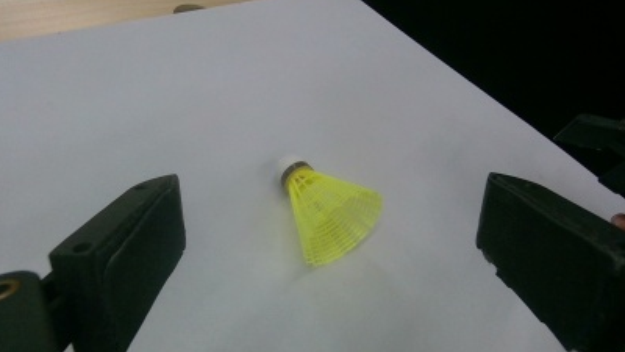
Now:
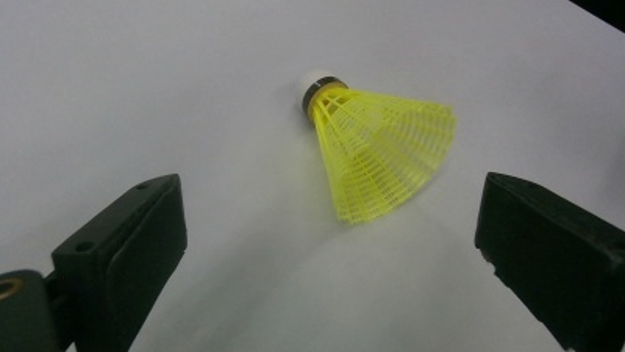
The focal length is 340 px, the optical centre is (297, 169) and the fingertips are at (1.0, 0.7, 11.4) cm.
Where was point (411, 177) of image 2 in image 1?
[356, 232]
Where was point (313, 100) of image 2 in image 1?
[288, 178]
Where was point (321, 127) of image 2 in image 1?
[294, 199]
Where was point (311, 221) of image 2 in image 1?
[286, 265]
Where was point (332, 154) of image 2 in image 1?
[301, 215]
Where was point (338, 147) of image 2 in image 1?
[305, 211]
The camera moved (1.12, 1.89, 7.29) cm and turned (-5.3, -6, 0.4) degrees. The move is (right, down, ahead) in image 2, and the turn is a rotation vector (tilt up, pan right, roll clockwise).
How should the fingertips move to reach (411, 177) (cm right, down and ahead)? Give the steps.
Match in image 1: (356, 232)
Lens distortion: small
Corrected for the turn = (356, 232) rotated by (5.3, 6, -0.4) degrees = (393, 200)
Disparity in y = 200 - 177 = 23 px
Pixels from centre = 200 - 169 = 31 px
Depth = (focal length × move down - pixels from centre × move ahead) / disparity = (340 × 1.89 - 31 × 7.29) / 23 = (642.6 - 225.99) / 23 = 416.61 / 23 = 18.1 cm
Right of the camera = (x - centre x) × depth / focal length = (411 - 297) × 18.1 / 340 = 6.1 cm
Down from the camera = (y - centre y) × depth / focal length = (177 - 169) × 18.1 / 340 = 0.4 cm
From the fingertips = (right, down, depth) - fingertips = (6.1, 0.4, 18.1) - (1.0, 0.7, 11.4) = (5.1, -0.3, 6.7) cm
If I closed now, would that point be between the fingertips? no
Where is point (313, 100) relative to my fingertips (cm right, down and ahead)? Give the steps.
Match in image 1: (288, 178)
Lens distortion: small
Corrected for the turn = (288, 178) rotated by (5.3, 6, -0.4) degrees = (324, 146)
Disparity in y = 146 - 100 = 46 px
Pixels from centre = 146 - 169 = -23 px
Depth = (focal length × move down - pixels from centre × move ahead) / disparity = (340 × 1.89 - (-23) × 7.29) / 46 = (642.6 - (-167.67)) / 46 = 810.27 / 46 = 17.6 cm
Right of the camera = (x - centre x) × depth / focal length = (313 - 297) × 17.6 / 340 = 0.8 cm
Down from the camera = (y - centre y) × depth / focal length = (100 - 169) × 17.6 / 340 = -3.6 cm
From the fingertips = (right, down, depth) - fingertips = (0.8, -3.6, 17.6) - (1.0, 0.7, 11.4) = (-0.2, -4.3, 6.2) cm
If I closed now, would that point be between the fingertips? no
